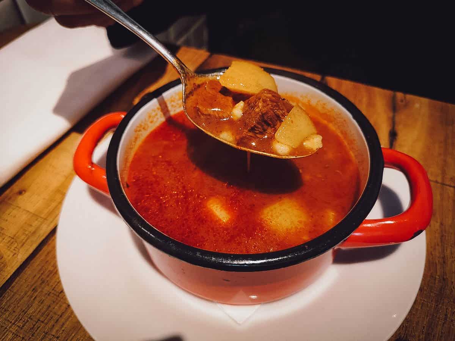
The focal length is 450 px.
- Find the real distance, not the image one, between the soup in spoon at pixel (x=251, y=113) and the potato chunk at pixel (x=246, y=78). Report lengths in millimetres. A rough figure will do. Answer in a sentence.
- Taking depth into account, the soup in spoon at pixel (x=251, y=113) and the potato chunk at pixel (x=246, y=78) are 27 mm apart.
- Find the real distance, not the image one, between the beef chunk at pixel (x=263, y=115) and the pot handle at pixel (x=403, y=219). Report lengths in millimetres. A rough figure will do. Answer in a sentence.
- The distance separating the beef chunk at pixel (x=263, y=115) and the pot handle at pixel (x=403, y=219) is roughly 85 mm.
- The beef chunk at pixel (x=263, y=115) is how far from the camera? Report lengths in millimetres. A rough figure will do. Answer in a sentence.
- The beef chunk at pixel (x=263, y=115) sits 230 mm from the camera.
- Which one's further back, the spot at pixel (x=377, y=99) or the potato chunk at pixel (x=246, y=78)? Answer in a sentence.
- Measured from the camera, the farther of the spot at pixel (x=377, y=99) and the potato chunk at pixel (x=246, y=78) is the spot at pixel (x=377, y=99).
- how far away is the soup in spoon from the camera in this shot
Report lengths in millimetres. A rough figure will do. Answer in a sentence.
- From where the picture was taken, the soup in spoon is about 236 mm away.
